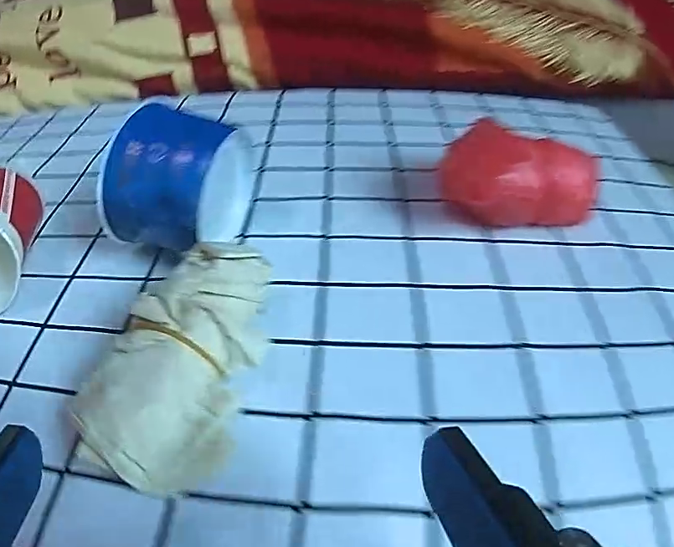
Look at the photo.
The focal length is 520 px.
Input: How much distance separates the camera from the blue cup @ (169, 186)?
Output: ~8.7 in
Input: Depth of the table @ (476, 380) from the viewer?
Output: ~8.1 in
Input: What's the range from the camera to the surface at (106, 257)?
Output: ~10.6 in
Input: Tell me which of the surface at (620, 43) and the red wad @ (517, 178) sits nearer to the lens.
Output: The red wad @ (517, 178)
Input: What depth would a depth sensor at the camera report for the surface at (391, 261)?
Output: ~10.4 in
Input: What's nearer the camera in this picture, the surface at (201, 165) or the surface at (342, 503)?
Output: The surface at (342, 503)
